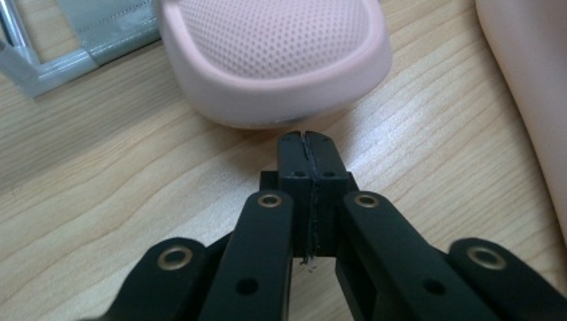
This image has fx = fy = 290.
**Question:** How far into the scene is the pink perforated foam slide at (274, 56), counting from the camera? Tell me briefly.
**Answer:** I'd say 0.091m.

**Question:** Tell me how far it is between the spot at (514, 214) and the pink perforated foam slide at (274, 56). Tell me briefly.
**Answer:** 0.117m or so.

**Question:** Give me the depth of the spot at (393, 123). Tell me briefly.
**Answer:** Roughly 0.139m.

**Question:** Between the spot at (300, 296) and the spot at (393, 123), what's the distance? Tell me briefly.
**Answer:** Somewhere around 0.089m.

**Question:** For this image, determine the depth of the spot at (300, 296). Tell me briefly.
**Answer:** Around 0.108m.

